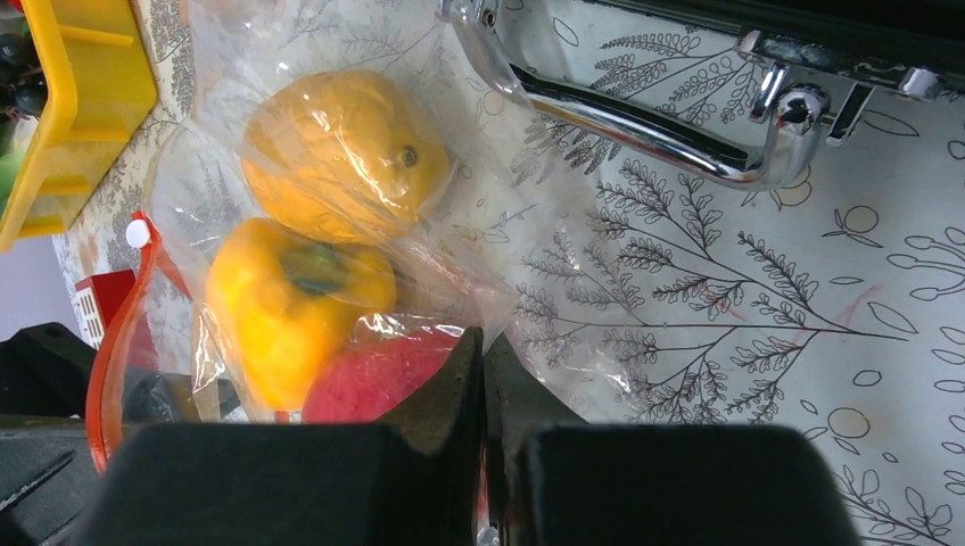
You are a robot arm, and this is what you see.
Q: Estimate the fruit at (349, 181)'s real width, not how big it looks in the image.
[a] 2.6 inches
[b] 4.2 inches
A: a
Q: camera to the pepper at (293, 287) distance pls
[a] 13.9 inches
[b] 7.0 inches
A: b
